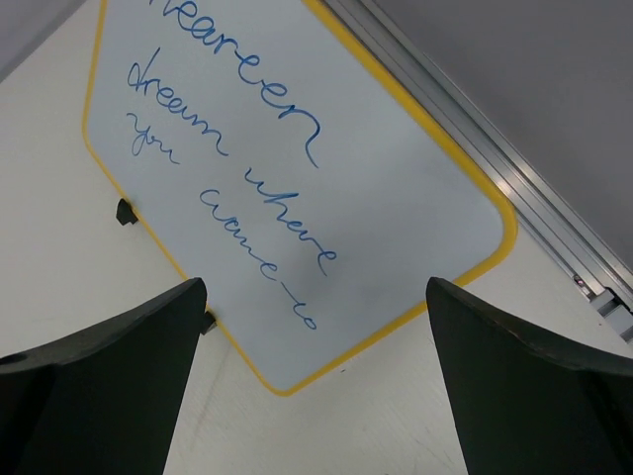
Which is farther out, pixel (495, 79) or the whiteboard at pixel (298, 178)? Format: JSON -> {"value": "pixel (495, 79)"}
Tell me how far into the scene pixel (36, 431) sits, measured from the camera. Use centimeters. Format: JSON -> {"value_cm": 6.3}
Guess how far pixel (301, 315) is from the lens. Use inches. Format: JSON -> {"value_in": 11.9}
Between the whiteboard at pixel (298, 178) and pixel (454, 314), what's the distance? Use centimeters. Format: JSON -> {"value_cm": 16.1}
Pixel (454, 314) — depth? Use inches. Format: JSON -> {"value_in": 4.8}
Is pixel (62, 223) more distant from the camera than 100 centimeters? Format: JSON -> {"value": false}
